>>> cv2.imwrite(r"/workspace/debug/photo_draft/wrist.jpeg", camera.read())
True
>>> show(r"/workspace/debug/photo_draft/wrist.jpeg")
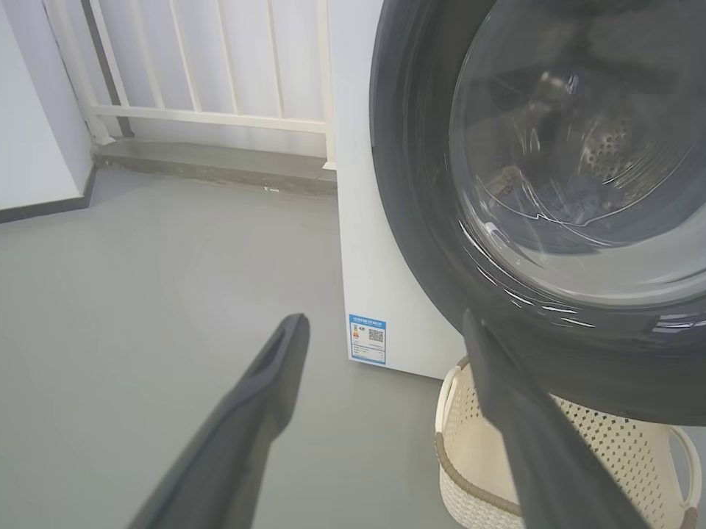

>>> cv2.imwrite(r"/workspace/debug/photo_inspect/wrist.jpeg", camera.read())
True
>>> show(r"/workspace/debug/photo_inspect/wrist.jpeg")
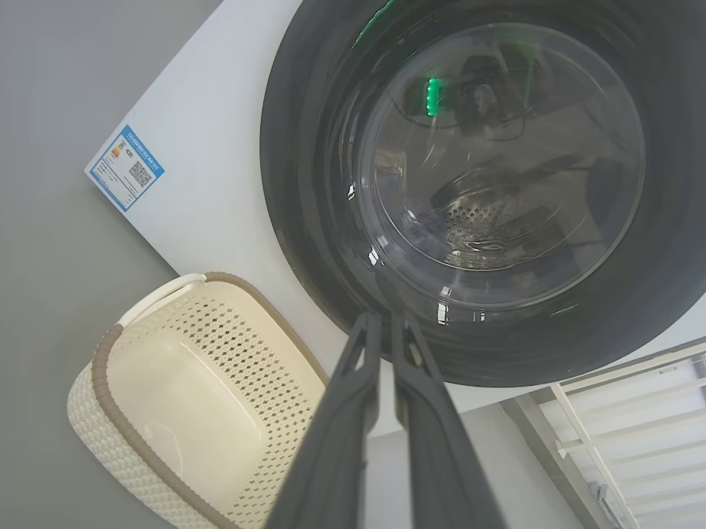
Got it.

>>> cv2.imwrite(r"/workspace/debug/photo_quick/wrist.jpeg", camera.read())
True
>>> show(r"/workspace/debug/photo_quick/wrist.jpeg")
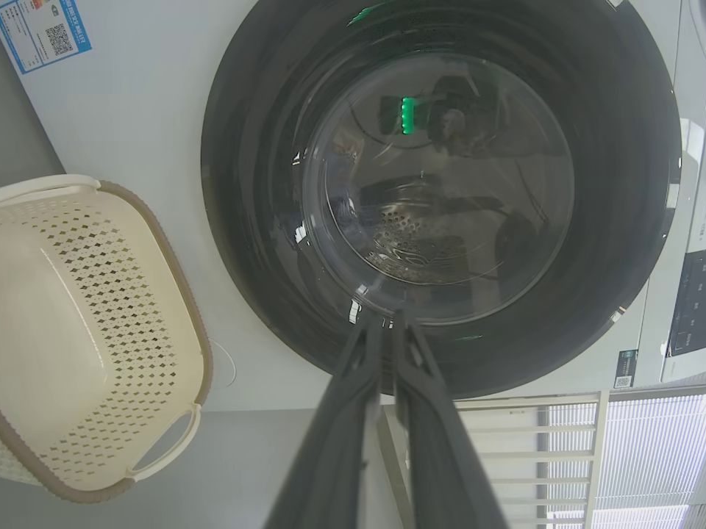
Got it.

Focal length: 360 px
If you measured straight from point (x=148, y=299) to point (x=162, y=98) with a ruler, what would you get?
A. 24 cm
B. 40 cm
A
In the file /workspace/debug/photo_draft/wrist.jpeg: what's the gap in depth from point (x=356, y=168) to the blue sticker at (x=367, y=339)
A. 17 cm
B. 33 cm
A
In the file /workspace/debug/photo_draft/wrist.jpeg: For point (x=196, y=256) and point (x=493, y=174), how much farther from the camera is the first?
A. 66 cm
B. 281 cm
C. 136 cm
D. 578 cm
A
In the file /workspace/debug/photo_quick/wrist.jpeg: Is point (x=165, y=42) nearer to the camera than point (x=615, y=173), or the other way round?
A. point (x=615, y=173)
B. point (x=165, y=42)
A
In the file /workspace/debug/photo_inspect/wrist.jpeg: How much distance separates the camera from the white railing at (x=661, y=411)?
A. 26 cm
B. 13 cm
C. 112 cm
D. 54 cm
C
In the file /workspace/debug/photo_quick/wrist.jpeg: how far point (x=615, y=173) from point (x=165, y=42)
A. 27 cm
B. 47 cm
B
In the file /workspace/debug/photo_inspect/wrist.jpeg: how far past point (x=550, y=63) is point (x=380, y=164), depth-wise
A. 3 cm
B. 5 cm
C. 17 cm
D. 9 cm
D
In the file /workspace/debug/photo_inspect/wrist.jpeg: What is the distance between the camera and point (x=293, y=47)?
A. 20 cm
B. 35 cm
B
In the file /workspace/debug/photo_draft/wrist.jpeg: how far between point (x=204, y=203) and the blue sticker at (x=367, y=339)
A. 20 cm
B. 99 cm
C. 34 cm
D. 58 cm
B
